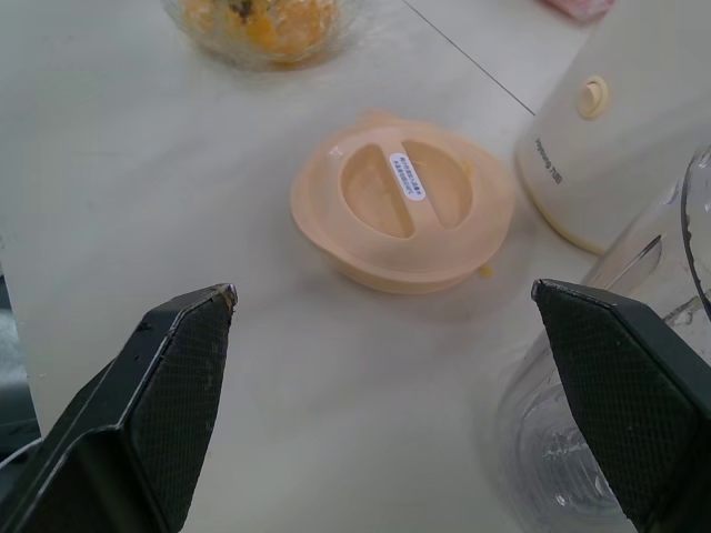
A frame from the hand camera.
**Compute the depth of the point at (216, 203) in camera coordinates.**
Approximately 27.9 cm.

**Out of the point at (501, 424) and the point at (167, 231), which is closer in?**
The point at (501, 424).

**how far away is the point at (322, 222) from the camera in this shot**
Approximately 25.7 cm.

